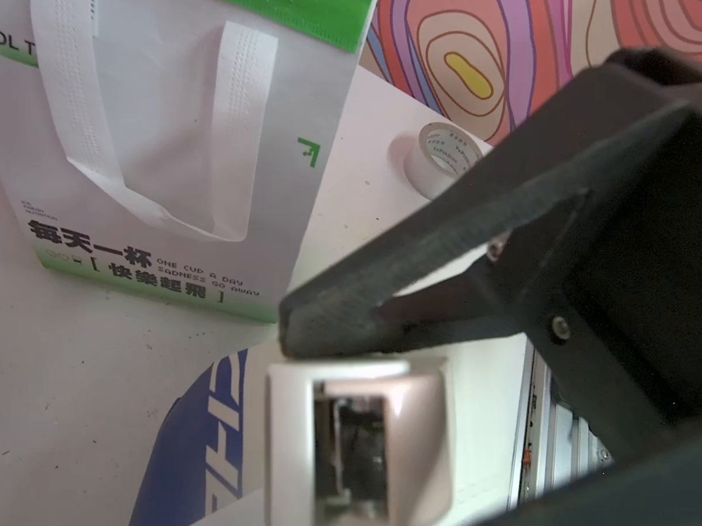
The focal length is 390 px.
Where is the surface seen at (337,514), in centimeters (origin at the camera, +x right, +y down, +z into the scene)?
(-0.3, 4.4, 7.1)

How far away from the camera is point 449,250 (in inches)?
2.90

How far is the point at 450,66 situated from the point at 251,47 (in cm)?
52.3

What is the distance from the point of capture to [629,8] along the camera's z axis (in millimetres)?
503

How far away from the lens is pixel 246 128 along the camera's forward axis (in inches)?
8.13

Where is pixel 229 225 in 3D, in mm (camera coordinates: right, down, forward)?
(-76, -22, 246)

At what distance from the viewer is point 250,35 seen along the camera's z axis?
19.1cm

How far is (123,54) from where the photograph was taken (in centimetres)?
19.8

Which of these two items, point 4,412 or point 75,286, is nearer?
point 4,412

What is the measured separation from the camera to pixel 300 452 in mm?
72

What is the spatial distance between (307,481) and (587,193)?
0.258 ft

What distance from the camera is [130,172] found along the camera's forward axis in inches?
9.19

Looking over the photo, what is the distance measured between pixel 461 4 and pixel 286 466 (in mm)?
647

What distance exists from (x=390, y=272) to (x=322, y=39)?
0.160 meters

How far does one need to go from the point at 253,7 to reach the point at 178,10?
0.037 metres

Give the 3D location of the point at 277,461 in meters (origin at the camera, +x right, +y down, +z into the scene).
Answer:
(-0.014, 0.036, 0.073)

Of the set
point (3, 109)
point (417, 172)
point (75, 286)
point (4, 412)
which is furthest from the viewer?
point (417, 172)

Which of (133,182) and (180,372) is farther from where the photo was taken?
(180,372)

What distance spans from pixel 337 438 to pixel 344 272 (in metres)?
0.030

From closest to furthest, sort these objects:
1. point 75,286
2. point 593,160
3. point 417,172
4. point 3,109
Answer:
point 593,160 < point 3,109 < point 75,286 < point 417,172

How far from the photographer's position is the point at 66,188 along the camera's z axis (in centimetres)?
25.5

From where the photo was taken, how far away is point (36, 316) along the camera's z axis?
0.310 m
